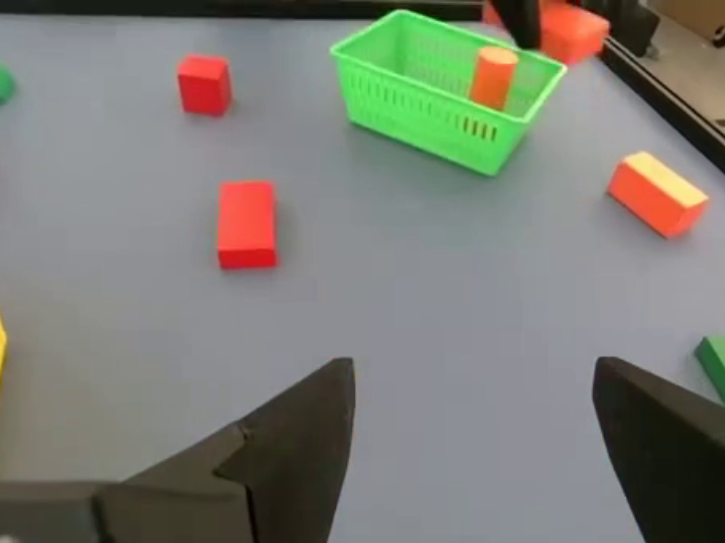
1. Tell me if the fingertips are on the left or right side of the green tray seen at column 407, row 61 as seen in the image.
right
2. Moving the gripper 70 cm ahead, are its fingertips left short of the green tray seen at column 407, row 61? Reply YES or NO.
NO
